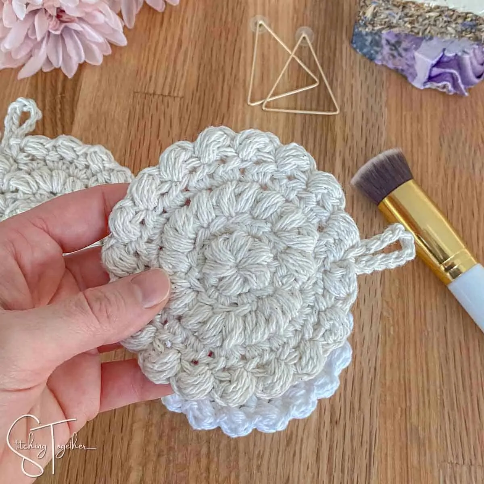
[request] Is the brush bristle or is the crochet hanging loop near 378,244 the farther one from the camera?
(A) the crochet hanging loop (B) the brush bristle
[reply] B
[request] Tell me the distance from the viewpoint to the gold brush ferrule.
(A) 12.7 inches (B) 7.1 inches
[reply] A
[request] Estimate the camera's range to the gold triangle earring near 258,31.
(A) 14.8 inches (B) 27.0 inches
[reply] A
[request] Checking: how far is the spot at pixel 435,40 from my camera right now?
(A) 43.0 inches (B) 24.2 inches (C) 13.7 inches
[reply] C
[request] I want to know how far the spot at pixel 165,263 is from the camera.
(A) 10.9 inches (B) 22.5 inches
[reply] A
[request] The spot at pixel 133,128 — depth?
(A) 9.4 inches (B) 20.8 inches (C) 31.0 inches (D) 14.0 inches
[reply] D
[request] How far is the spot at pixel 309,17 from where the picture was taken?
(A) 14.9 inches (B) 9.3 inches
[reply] A
